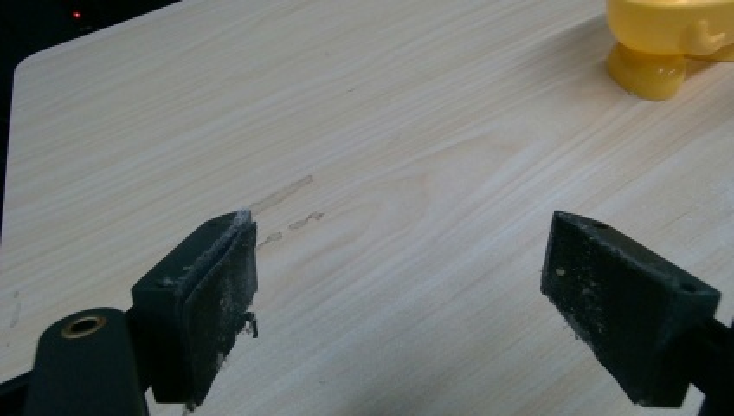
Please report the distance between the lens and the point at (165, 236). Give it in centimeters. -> 20.4
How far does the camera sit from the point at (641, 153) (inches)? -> 7.8
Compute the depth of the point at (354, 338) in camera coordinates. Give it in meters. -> 0.161
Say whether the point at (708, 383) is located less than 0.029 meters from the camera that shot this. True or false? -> false
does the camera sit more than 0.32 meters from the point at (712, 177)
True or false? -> false
